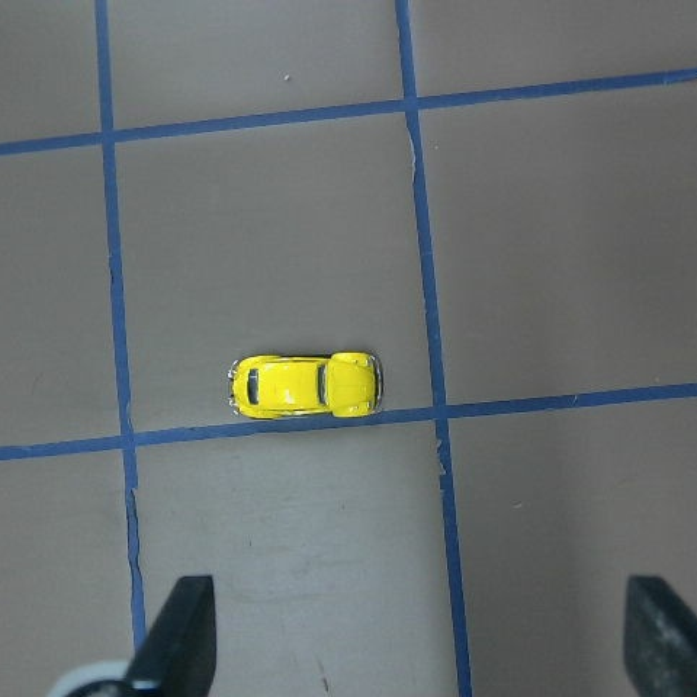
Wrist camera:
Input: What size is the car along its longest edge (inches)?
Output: 4.4in.
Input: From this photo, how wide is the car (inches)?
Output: 1.6in.
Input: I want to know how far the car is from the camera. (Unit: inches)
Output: 18.9in.
